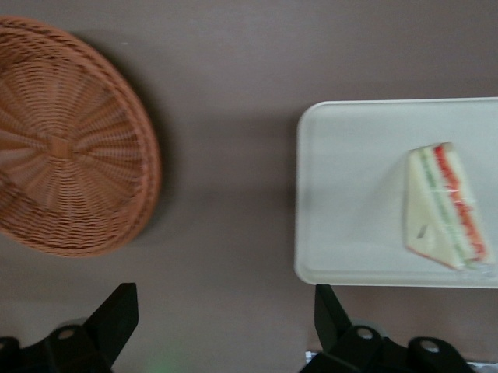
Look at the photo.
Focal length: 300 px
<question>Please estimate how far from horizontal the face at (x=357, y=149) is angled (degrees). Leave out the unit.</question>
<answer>0</answer>
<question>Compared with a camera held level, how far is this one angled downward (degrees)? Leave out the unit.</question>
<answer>68</answer>
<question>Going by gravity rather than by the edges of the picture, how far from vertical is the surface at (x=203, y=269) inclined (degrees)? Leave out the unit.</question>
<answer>90</answer>
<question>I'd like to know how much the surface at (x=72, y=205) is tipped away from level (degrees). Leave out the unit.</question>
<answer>2</answer>
